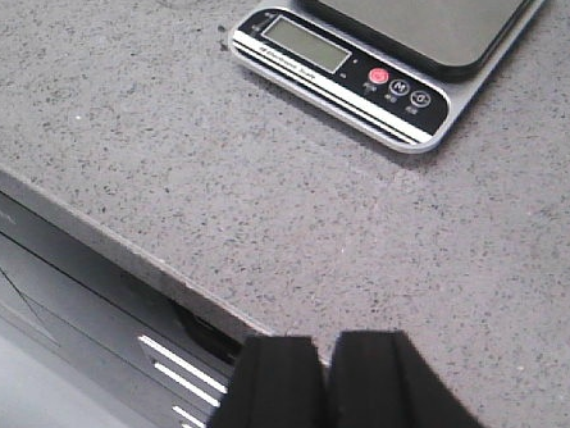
Q: For this image, determine the depth of point (285, 377).
A: 0.119 metres
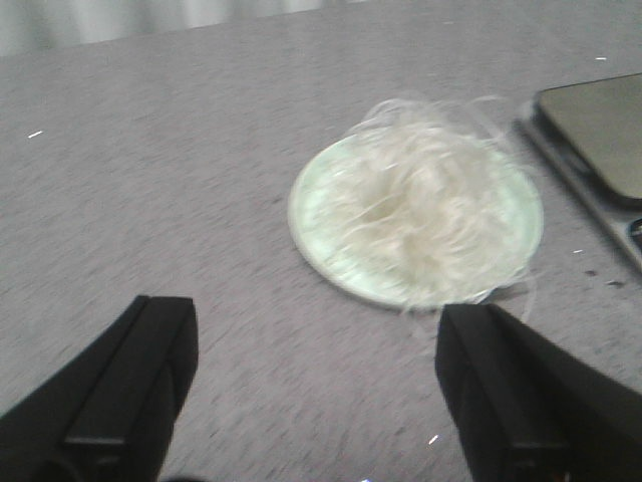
Q: For this image, determine the depth of point (163, 394).
A: 0.086 metres
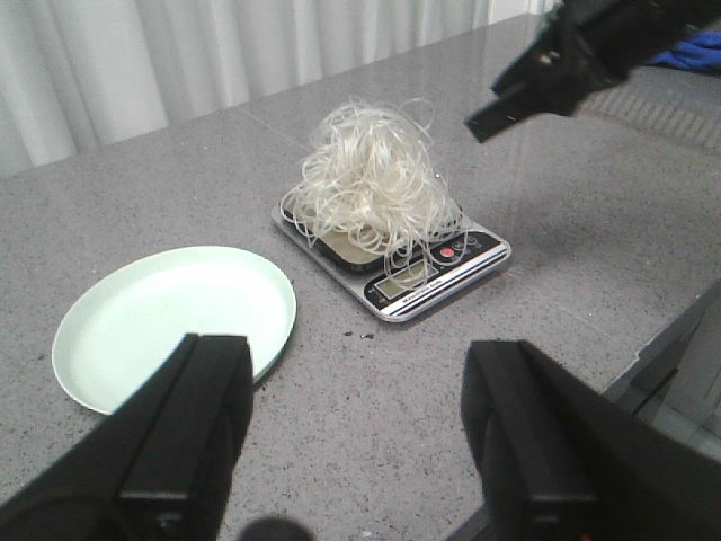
Q: For this image, determine the depth of point (73, 298).
A: 0.490 metres
